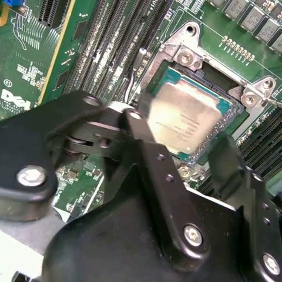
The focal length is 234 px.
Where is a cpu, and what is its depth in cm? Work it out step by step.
Position in the image: (189, 120)
Edges: (152, 97), (215, 135)
Span in the image = sqrt((215 - 152)**2 + (135 - 97)**2) = 74 px
Real span ~ 4.8 cm
Depth = focal length * real span / span in the image = 234 * 4.8 / 74 = 15.2 cm
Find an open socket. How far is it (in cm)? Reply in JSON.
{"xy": [182, 55], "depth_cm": 12.7}
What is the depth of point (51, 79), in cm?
11.6
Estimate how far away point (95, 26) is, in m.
0.124
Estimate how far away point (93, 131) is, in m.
0.099
